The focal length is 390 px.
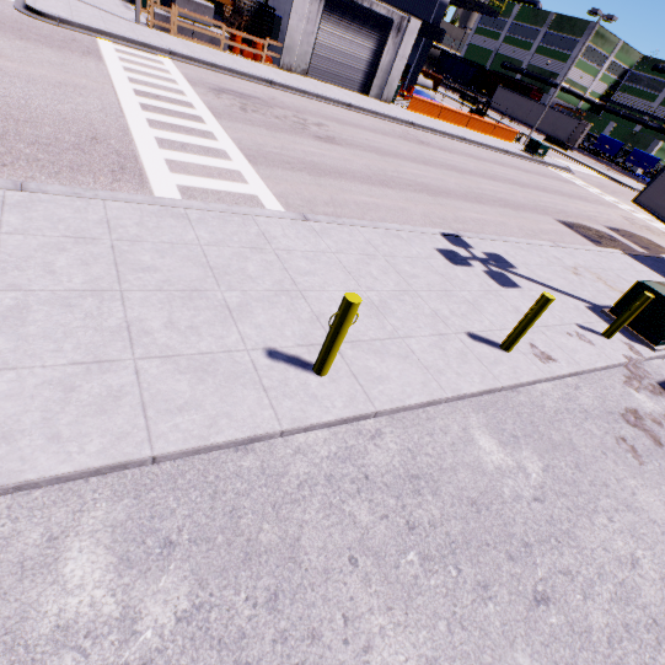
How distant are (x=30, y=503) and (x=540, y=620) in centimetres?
463

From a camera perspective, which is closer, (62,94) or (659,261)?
(62,94)

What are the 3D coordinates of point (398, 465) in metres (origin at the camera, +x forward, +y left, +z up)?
(4.53, -0.76, -1.55)

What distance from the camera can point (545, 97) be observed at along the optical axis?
70476 millimetres

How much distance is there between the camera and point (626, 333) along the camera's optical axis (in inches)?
388

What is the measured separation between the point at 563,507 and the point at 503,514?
39.6 inches

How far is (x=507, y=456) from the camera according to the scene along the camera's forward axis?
5.27 m

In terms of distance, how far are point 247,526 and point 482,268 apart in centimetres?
860

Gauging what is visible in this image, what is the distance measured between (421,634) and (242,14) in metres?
30.6

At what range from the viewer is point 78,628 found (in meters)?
2.51

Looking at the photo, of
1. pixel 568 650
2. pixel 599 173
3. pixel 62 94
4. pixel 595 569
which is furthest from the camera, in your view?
pixel 599 173

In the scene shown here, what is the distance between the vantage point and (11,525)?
9.24 feet

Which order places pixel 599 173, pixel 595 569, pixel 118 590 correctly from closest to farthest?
pixel 118 590 < pixel 595 569 < pixel 599 173

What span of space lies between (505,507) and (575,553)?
854 mm

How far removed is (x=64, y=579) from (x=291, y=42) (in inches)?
1127

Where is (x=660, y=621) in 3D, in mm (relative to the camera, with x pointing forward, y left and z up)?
(4136, -3427, -3038)

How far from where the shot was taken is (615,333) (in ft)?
29.9

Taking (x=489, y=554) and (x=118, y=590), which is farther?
(x=489, y=554)

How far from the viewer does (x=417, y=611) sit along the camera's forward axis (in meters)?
3.36

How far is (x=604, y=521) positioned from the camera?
4966 millimetres

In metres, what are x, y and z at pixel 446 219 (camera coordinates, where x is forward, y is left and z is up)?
(13.17, -3.69, 3.65)

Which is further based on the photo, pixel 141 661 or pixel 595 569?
pixel 595 569

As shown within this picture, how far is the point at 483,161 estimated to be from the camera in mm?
25296
